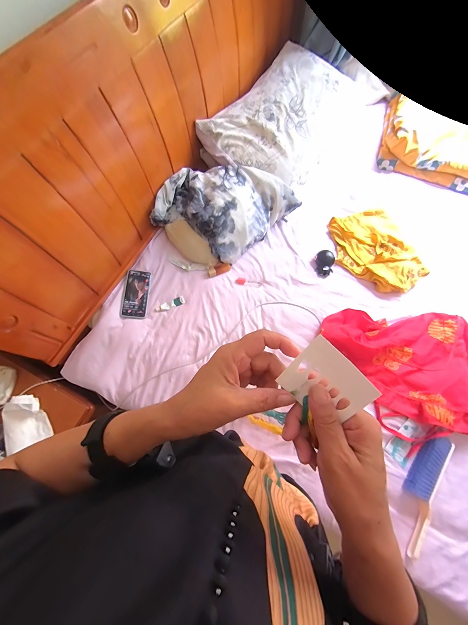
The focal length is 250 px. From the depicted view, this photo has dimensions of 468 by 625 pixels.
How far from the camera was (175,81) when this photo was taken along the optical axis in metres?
0.754

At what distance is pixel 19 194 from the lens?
522mm

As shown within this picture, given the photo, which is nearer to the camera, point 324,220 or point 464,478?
point 464,478

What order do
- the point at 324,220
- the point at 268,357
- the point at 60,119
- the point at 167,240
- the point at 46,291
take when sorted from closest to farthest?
the point at 268,357
the point at 60,119
the point at 46,291
the point at 167,240
the point at 324,220

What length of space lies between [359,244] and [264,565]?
977mm

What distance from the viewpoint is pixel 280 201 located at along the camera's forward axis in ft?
2.984

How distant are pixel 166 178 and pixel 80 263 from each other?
39.0cm

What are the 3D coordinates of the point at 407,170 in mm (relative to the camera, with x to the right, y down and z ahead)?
(733, -601, 1075)

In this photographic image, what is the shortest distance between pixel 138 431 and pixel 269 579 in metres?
0.157

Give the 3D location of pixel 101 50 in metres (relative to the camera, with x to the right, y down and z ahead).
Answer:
(-0.284, -0.563, 0.546)

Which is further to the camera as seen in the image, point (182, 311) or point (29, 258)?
point (182, 311)

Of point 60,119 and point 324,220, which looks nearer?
point 60,119

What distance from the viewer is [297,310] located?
84.1 centimetres

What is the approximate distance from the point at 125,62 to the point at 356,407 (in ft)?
2.808

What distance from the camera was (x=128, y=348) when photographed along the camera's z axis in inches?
31.06

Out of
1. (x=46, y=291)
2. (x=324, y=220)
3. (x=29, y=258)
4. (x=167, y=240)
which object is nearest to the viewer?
(x=29, y=258)

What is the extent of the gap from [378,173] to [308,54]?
55.4 cm

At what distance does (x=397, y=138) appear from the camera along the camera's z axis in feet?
3.341

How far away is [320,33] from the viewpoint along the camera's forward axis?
1.114 meters

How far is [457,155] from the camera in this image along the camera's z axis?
3.323ft

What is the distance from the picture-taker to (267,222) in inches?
36.38

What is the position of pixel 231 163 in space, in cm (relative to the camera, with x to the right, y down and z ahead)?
(-1.0, -52.4, 89.6)

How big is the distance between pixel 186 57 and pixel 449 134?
1.037 metres
